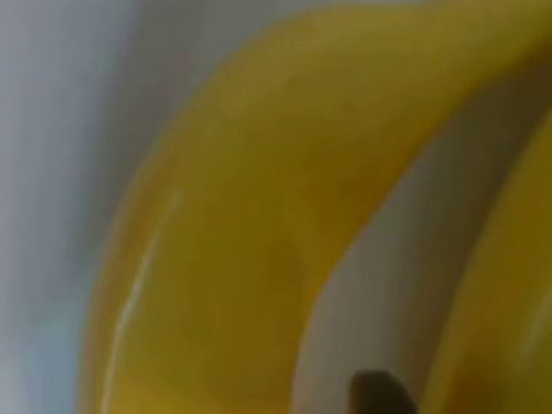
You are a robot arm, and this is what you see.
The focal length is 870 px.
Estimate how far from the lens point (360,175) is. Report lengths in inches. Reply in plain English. The distance from the camera to point (360,175) is 5.2 in.
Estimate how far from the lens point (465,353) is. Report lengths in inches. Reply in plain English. The distance from the camera to point (465,353) is 4.8 in.
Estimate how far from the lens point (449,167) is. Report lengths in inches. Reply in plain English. The distance from the camera to point (449,167) is 6.0 in.
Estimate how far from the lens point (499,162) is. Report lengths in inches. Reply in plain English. The distance from the camera to point (499,162) is 5.9 in.
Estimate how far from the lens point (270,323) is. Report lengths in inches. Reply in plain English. The distance from the camera to point (270,323) is 5.2 in.
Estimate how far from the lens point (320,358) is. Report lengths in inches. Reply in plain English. The distance from the camera to point (320,358) is 6.2 in.
